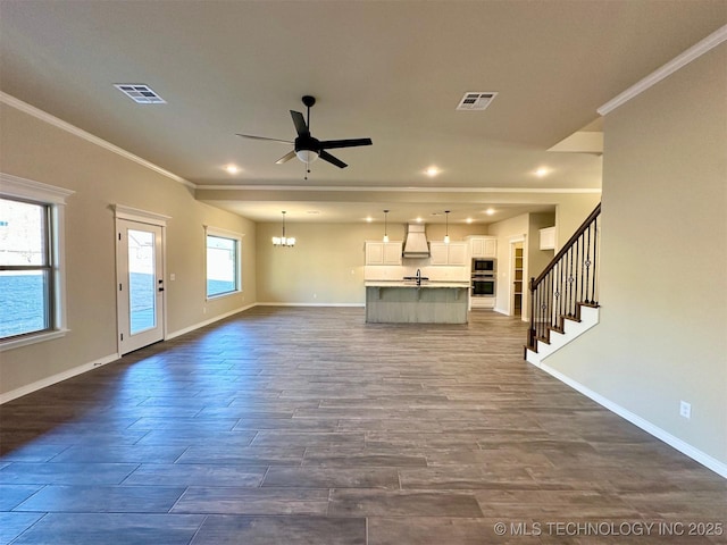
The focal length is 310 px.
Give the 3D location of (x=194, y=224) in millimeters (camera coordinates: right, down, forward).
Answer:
(-3585, -1026, 6664)

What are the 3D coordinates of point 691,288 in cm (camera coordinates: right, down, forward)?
(244, 12, 233)

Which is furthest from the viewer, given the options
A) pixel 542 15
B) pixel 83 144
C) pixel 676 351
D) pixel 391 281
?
pixel 391 281

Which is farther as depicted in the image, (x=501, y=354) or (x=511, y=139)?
(x=501, y=354)

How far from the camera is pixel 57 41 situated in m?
2.30

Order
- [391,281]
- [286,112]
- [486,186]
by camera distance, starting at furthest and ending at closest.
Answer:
[391,281]
[486,186]
[286,112]

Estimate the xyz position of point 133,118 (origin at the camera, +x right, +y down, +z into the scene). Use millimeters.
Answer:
(-2582, -1728, 3520)

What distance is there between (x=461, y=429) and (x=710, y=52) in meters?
3.39

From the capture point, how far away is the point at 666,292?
8.27 ft

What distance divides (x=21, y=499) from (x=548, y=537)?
304 cm

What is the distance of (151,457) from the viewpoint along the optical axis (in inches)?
90.3

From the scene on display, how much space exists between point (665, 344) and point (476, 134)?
9.30ft

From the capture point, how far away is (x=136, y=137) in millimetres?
4074

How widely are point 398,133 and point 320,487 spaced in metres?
3.65

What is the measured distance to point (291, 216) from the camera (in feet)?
29.3

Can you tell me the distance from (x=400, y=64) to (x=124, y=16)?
1913 mm

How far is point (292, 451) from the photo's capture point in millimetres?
2381

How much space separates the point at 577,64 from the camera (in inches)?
98.2

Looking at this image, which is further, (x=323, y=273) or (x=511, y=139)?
(x=323, y=273)

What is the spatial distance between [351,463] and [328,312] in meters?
6.86

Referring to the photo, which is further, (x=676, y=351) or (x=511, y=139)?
(x=511, y=139)

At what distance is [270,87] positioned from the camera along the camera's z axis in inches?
112

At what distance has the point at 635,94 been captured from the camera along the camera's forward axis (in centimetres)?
283
